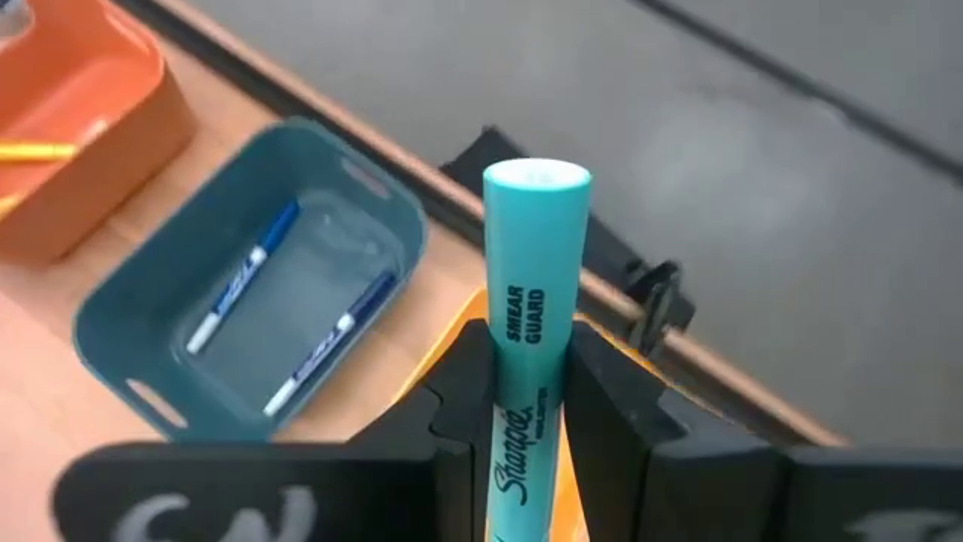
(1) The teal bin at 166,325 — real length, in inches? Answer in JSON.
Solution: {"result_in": 8.1}
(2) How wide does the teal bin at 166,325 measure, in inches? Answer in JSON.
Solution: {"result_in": 5.8}
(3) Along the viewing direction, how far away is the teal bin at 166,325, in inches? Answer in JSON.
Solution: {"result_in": 13.7}
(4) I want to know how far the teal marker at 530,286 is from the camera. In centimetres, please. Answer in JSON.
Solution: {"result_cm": 8.5}
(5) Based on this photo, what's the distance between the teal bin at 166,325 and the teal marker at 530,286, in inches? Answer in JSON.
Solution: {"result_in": 13.9}
